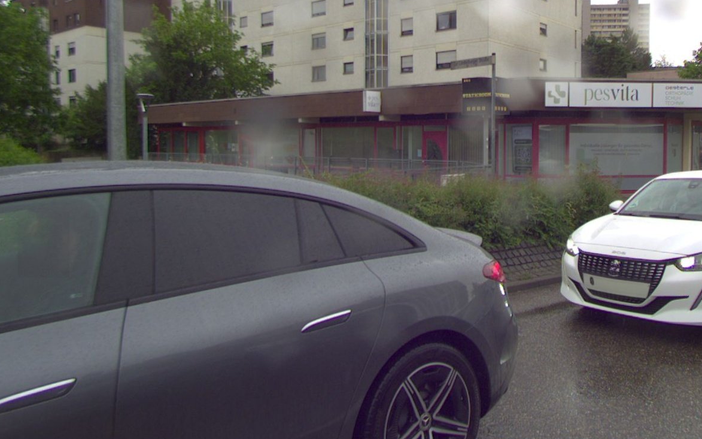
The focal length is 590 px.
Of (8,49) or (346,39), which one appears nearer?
(8,49)

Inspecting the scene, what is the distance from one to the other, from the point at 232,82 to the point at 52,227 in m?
44.7

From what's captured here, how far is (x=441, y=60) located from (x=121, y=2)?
37674 mm

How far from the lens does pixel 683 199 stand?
6.67 m

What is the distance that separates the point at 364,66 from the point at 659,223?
43.3m

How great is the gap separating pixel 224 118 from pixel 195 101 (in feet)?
9.79

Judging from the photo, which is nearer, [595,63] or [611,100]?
[611,100]

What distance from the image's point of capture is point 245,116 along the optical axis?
3088 centimetres

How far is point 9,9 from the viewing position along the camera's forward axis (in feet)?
128

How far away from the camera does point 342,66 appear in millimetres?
48735

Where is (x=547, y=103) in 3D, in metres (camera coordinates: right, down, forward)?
(6.68, -3.76, 19.42)

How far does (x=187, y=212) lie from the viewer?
7.74 ft

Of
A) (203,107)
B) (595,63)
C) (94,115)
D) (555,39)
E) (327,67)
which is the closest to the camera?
(203,107)

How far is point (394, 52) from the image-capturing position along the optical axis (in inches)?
1757

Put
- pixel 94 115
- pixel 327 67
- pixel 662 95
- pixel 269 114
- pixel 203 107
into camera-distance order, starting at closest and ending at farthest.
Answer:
pixel 662 95
pixel 269 114
pixel 203 107
pixel 327 67
pixel 94 115

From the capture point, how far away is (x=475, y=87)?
1618 centimetres

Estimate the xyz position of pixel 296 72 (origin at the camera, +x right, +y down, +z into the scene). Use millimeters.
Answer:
(-4822, -12631, 52869)

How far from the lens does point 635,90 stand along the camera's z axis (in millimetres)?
19146

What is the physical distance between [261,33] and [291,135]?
29.0m

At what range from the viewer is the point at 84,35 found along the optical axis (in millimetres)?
61145

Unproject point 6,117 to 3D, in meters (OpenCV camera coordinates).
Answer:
(-22.14, -6.47, 40.89)

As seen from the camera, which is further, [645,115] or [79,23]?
[79,23]

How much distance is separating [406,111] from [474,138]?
2.91 meters
